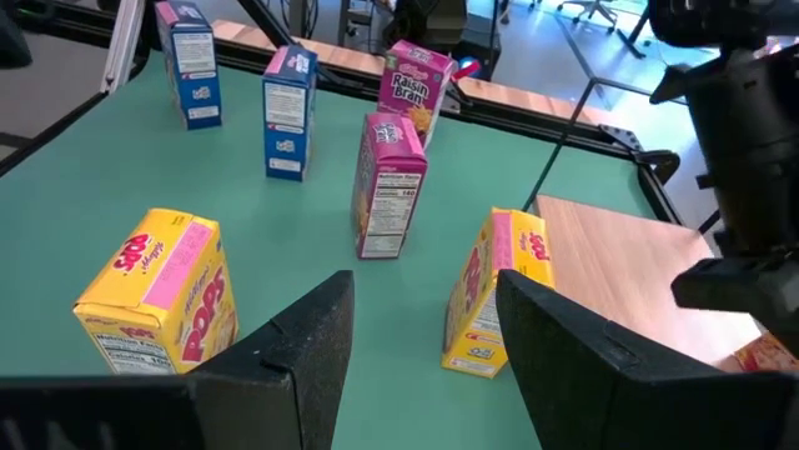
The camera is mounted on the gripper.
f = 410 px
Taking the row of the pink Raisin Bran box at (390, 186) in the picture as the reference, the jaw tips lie below it.
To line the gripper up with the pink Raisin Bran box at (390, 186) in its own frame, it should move 0.02 m left and 0.03 m down.
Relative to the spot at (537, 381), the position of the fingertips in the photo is higher.
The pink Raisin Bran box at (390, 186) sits 0.23 m from the gripper's fingertips.
